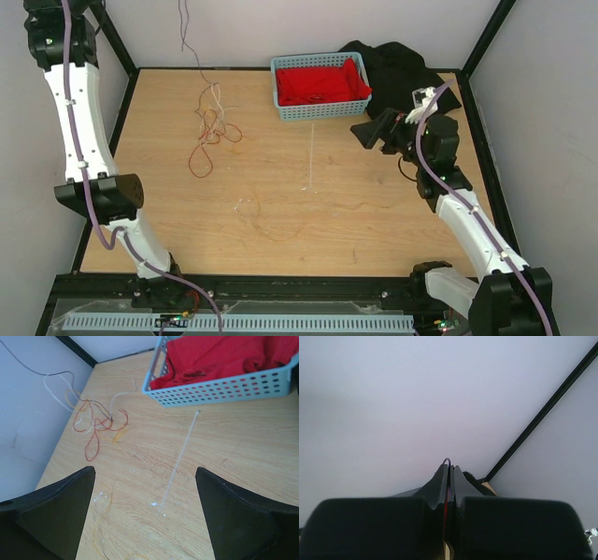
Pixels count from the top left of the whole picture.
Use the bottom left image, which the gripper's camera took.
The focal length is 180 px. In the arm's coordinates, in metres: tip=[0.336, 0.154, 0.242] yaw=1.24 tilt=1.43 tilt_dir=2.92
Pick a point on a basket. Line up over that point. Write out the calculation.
Basket: pixel (210, 388)
Going straight down, the gripper lands at: (230, 511)
Error right in the image ≈ 0.029 m (as if seen from straight overhead; perspective puts the point's pixel left of the landing spot)
Error up in the image ≈ 0.211 m
Image right, in the arm's axes = (cos(yaw), sin(yaw)) = (cos(1.24), sin(1.24)) = (0.325, 0.946)
Image up, in the arm's axes = (-sin(yaw), cos(yaw)) = (-0.946, 0.325)
Move = error right × image right + error up × image up = 0.029 × (0.325, 0.946) + 0.211 × (-0.946, 0.325) = (-0.190, 0.096) m
Target = tip + move = (0.336, 0.154) + (-0.190, 0.096) = (0.146, 0.250) m
Length of the move = √((-0.190)² + 0.096²) = 0.213 m
Already lined up (within 0.02 m)? 0.213 ≥ 0.02, so no
